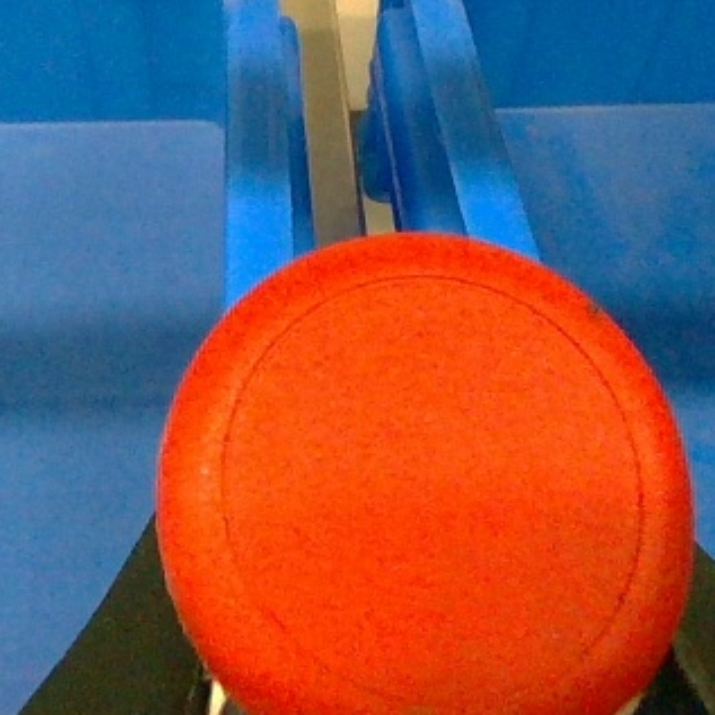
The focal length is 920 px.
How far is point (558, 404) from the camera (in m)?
0.064
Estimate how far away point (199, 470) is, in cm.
6.3
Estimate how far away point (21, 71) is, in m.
0.413
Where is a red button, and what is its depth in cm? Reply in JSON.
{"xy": [425, 488], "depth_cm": 6.2}
